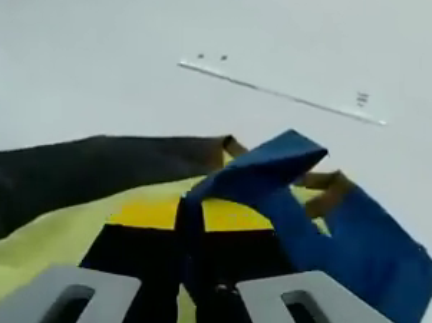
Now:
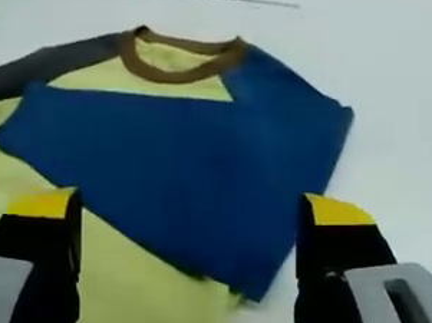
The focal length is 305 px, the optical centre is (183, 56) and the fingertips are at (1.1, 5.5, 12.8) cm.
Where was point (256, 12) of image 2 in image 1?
[339, 126]
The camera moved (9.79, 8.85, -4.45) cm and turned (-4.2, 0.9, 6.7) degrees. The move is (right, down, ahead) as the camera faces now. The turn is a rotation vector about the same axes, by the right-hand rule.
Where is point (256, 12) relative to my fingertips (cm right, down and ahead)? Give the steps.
Match in image 1: (339, 126)
Lens distortion: too large to triangulate
Depth by eye ≈ 34.7 cm
Right of the camera ≈ 8.5 cm
Down from the camera ≈ -5.2 cm
From the fingertips = (right, down, depth) − fingertips = (8.5, -5.2, 34.7) − (1.1, 5.5, 12.8) = (7.4, -10.7, 21.9) cm
Is that point where the fingertips would close? no
